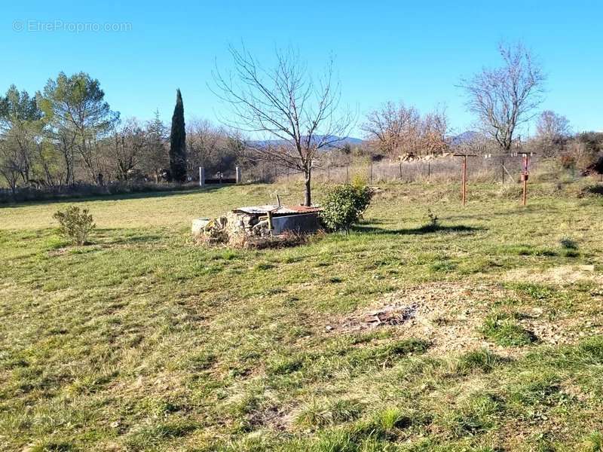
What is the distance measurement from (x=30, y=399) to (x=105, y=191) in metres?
31.1

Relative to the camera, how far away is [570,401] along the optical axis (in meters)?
2.62

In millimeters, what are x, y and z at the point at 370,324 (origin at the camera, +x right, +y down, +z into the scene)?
(624, 889, 4406)

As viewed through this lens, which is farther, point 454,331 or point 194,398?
point 454,331

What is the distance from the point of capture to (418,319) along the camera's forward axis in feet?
14.2

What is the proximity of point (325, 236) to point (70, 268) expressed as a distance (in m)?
4.64

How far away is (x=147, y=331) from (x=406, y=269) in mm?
3309

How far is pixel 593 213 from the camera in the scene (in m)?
12.4

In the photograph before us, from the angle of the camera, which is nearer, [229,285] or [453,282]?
[453,282]

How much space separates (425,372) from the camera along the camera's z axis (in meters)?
3.25

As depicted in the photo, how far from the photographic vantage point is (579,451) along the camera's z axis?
220cm

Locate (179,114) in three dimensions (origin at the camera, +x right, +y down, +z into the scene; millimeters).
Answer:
(-10126, -9253, 40281)

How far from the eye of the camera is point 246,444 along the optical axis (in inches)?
102

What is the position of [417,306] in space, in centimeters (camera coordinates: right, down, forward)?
(112, 78, 470)

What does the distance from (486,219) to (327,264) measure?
677 centimetres

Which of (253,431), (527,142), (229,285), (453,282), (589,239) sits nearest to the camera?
(253,431)

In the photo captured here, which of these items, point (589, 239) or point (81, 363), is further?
point (589, 239)

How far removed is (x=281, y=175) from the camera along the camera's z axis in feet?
111

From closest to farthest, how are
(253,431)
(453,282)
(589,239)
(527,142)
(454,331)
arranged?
(253,431) < (454,331) < (453,282) < (589,239) < (527,142)

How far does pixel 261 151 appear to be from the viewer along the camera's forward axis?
41.9ft

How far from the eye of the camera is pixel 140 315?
5.49 m

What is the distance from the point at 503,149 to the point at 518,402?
29.9m

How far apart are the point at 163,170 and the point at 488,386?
41411 millimetres
